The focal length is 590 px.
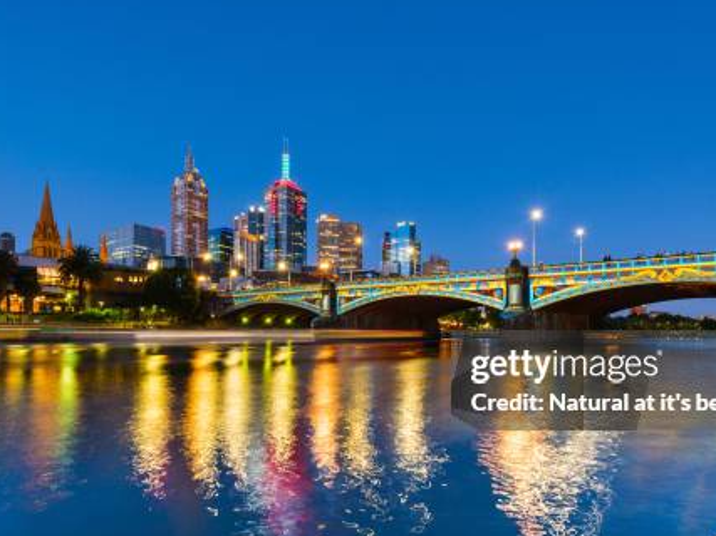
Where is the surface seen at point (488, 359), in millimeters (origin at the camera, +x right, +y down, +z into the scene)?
(6400, 4486, 28652)

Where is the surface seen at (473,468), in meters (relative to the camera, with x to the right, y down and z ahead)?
(1.33, 2.30, 6.71)

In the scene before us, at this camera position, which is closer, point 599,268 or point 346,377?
point 346,377

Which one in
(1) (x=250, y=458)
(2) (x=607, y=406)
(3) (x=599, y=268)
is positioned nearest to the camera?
(1) (x=250, y=458)

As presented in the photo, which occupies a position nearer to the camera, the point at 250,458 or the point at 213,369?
the point at 250,458

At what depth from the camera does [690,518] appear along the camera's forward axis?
5045 mm

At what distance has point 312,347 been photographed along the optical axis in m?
40.4

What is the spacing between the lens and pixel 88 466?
6613 millimetres

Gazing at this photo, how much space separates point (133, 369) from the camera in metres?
20.0

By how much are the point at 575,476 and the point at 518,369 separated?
1783 centimetres

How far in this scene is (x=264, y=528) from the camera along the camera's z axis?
472 cm

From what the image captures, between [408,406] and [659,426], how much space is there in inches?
177

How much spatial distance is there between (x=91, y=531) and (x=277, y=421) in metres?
5.15

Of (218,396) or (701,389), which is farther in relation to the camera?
(701,389)

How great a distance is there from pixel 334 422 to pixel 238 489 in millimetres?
3932

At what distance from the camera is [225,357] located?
2779cm

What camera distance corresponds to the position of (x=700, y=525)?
192 inches

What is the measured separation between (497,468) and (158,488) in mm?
3683

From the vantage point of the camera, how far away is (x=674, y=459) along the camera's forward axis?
7.08 m

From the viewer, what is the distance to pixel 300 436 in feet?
27.8

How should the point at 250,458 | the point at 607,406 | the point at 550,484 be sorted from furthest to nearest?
the point at 607,406
the point at 250,458
the point at 550,484

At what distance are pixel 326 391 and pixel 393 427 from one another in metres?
5.21

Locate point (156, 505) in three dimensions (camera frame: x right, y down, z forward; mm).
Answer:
(-1813, 2144, 5269)
